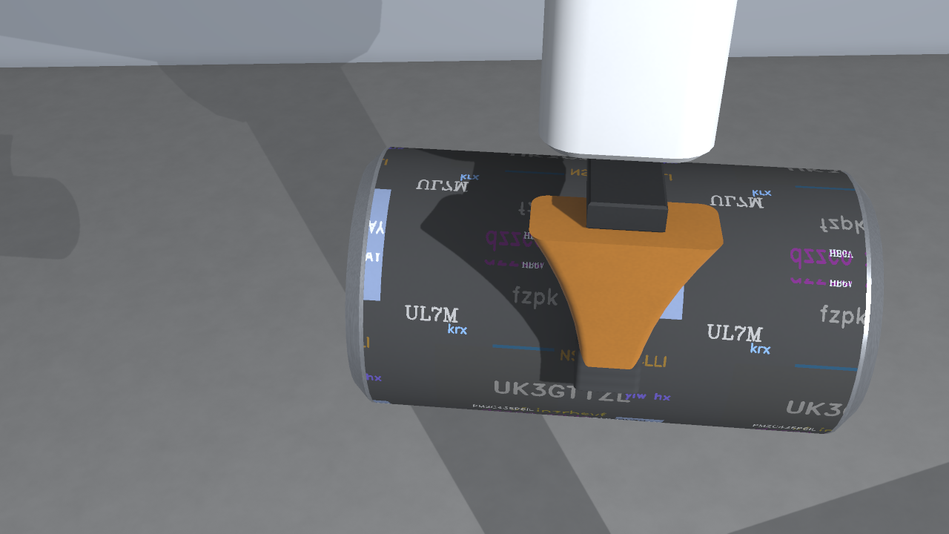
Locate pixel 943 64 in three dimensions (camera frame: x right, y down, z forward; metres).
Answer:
(1.327, -0.572, 2.965)

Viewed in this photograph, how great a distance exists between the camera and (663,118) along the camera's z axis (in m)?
0.204

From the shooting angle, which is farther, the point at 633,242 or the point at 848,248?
the point at 848,248

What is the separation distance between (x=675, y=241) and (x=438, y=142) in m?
2.561

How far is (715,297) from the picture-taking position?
23.4 centimetres

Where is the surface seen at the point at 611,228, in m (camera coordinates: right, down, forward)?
(0.026, -0.007, 0.201)

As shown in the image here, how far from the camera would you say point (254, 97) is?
3.019m

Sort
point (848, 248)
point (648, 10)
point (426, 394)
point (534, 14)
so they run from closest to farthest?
point (648, 10) < point (848, 248) < point (426, 394) < point (534, 14)

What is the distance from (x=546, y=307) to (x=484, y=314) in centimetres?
1.4

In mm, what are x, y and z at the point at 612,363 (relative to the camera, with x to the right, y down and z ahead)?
(30, 21, 226)

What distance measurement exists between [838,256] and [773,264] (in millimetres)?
15

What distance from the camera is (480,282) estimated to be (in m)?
0.237

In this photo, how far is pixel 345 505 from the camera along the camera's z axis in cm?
170.9

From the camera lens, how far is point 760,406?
9.61 inches

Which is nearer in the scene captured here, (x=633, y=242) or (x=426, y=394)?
(x=633, y=242)

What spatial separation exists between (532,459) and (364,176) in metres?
1.563

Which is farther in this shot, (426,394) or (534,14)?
(534,14)

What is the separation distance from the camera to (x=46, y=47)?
324.5 centimetres

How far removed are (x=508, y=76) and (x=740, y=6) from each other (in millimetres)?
689

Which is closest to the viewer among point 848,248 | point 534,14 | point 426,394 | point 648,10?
point 648,10

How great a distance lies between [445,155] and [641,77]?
0.234 ft

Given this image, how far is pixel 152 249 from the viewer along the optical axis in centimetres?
237.7

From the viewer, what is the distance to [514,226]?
240 mm
